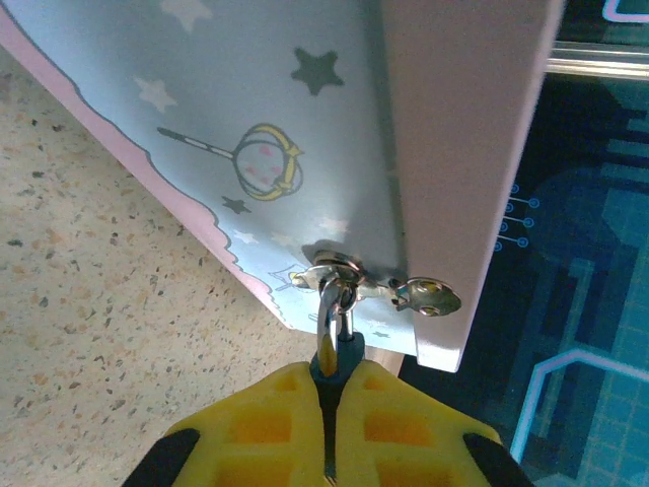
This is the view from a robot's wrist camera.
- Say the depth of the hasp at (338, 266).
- Looks like 95 millimeters.
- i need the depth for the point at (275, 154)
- It's 65 millimeters away.
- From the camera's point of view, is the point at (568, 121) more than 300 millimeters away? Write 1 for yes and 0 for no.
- 1
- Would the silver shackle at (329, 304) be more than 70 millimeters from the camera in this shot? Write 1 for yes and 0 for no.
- 1
